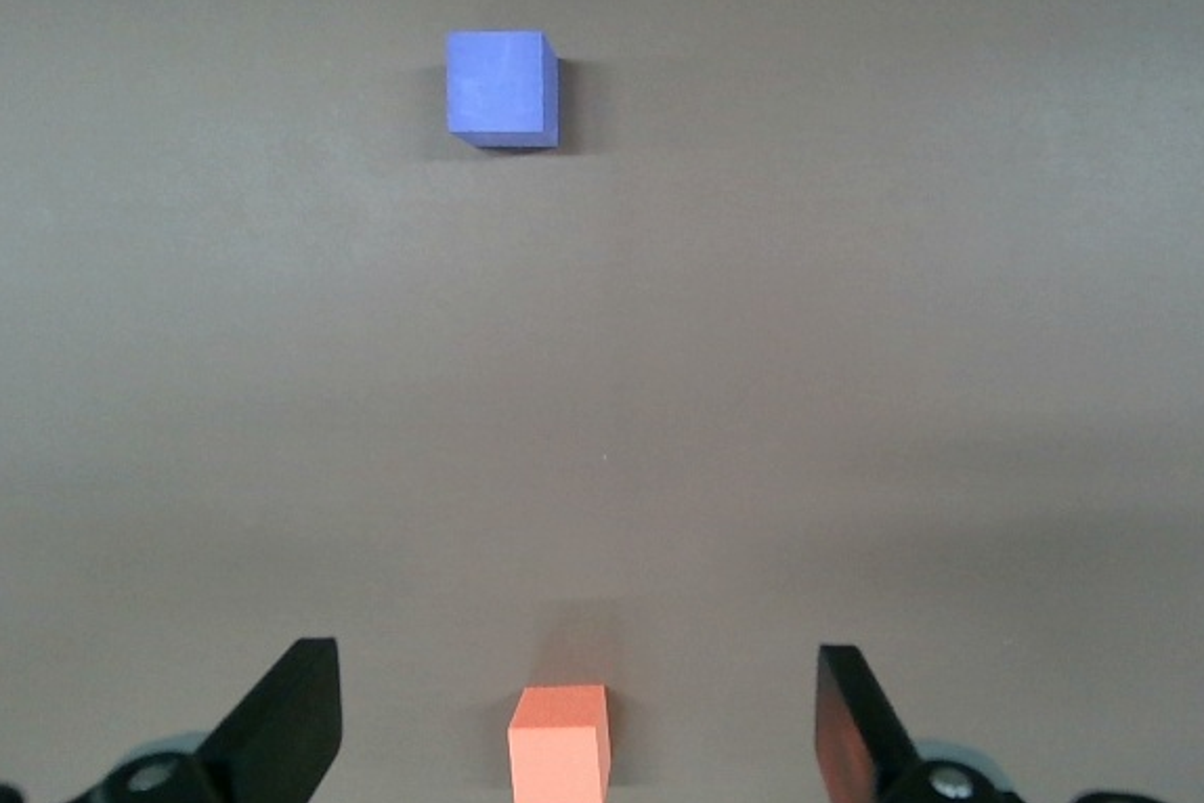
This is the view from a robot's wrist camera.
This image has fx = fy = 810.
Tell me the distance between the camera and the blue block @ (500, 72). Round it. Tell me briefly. Its depth is about 50 cm.
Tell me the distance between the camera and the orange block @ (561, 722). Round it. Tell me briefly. Its depth is about 56 cm.
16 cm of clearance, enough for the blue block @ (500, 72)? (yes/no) Yes
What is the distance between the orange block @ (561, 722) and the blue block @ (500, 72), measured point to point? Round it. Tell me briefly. Somewhere around 43 cm.
